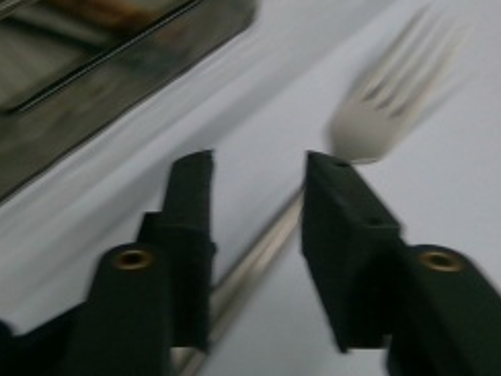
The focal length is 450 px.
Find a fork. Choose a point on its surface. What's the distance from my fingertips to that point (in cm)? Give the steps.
Where the fingertips would meet: at (257, 190), depth ≈ 11.4 cm
Fork: at (378, 114), depth ≈ 16.9 cm
Forward = object depth - fingertip depth = 16.9 - 11.4 = 5.5 cm
Right of the fingertips ≈ 5.1 cm
Down from the fingertips ≈ -2.5 cm
Distance = sqrt(forward^2 + right^2 + down^2) = sqrt(5.5^2 + 5.1^2 + (-2.5)^2) = 7.9 cm
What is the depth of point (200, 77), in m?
0.178
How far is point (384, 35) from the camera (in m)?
0.193
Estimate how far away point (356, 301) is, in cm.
7.7
